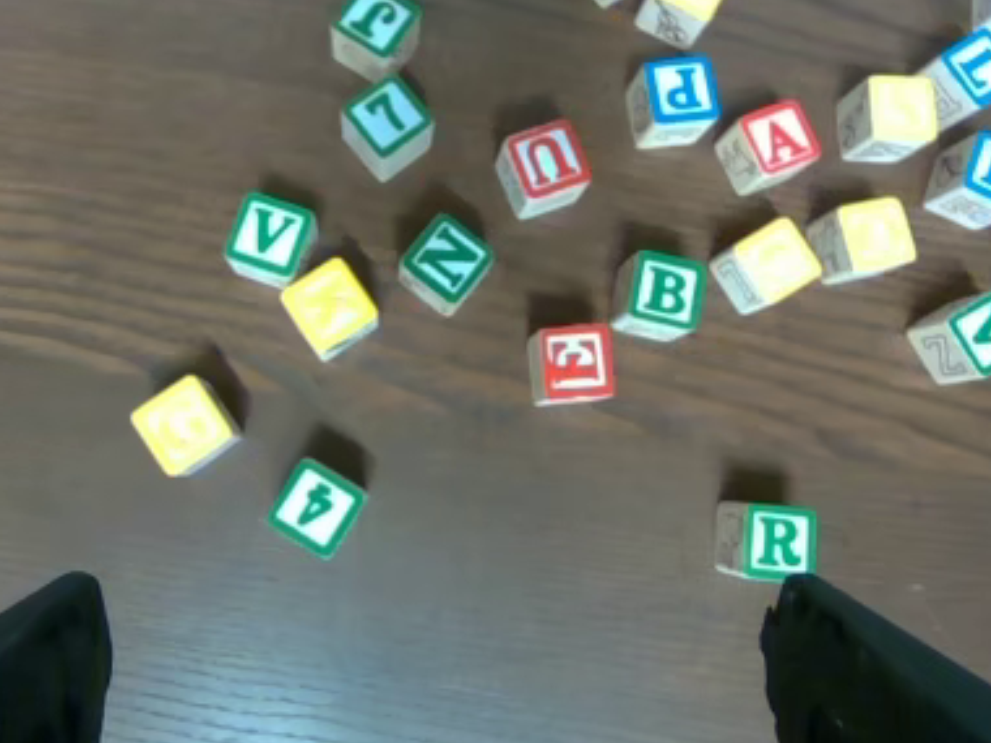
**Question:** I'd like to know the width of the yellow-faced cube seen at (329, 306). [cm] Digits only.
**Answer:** 2.9

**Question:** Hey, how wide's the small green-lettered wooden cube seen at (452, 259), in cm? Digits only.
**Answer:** 3.2

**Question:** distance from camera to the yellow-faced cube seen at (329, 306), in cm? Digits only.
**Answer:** 34.9

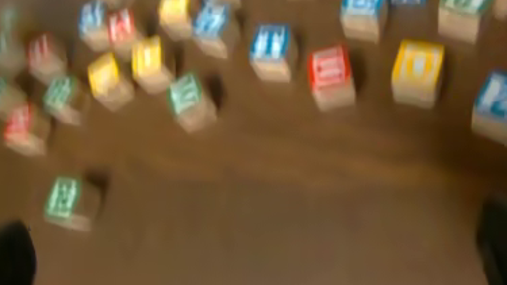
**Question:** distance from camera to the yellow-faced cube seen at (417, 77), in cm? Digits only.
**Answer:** 30.3

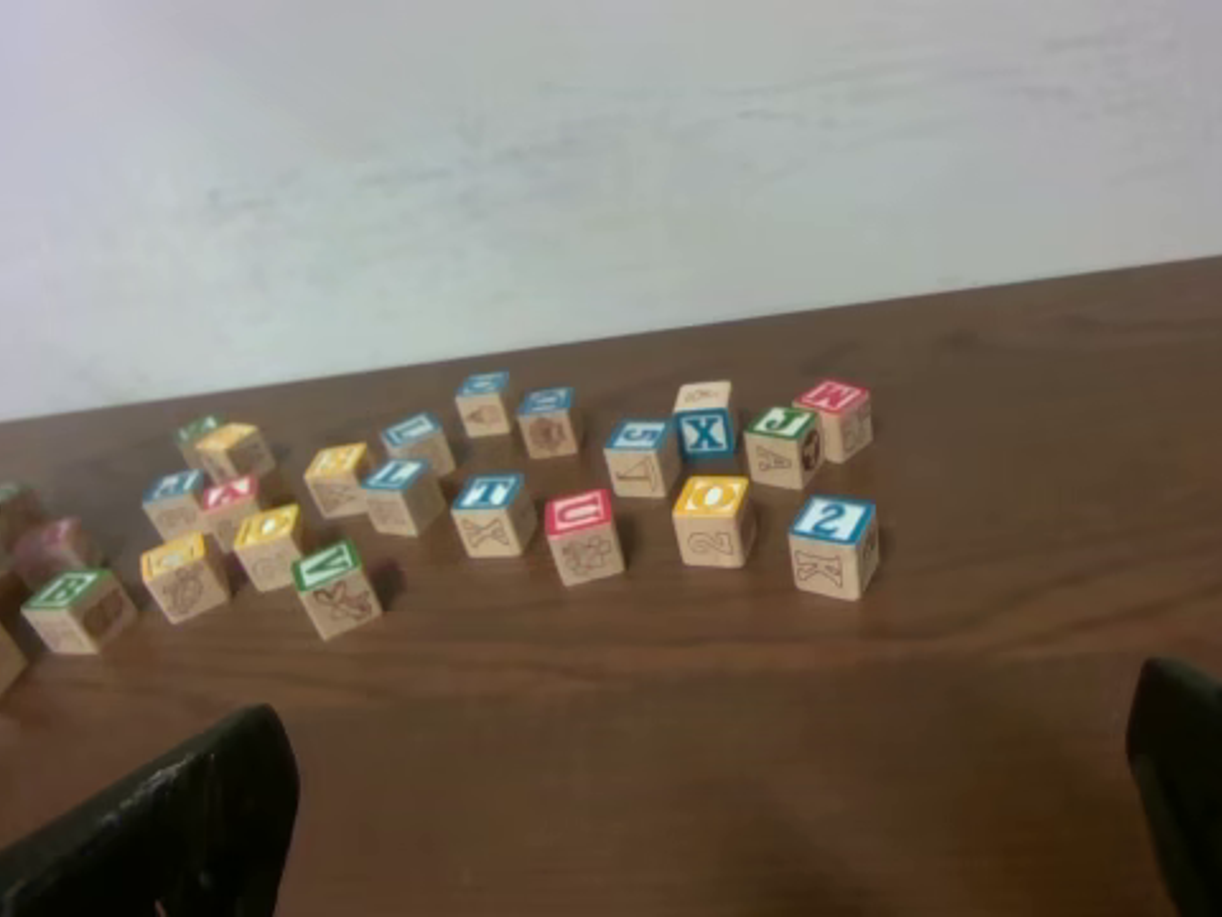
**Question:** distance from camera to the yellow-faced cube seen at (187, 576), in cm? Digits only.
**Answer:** 41.1

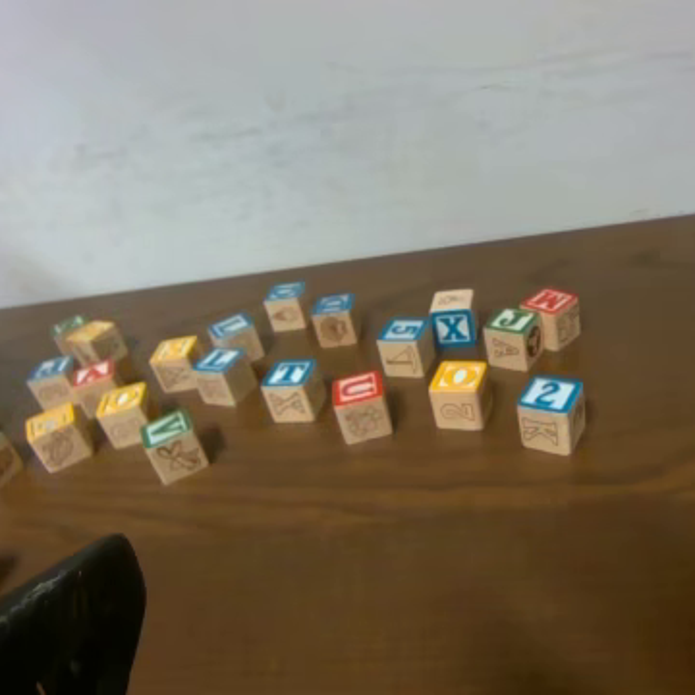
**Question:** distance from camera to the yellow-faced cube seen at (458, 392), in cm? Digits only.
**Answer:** 36.7

